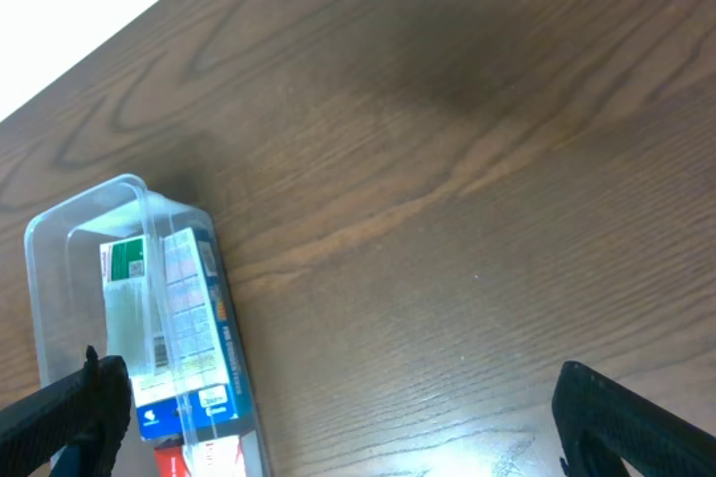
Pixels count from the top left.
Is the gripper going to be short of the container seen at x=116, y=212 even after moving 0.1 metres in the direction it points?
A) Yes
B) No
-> A
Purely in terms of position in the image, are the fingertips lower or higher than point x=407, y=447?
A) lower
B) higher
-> B
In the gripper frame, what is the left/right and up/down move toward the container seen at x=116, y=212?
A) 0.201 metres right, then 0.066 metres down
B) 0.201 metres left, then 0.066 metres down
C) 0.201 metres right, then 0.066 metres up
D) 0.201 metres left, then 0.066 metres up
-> B
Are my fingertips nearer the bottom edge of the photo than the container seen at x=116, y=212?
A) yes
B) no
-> A
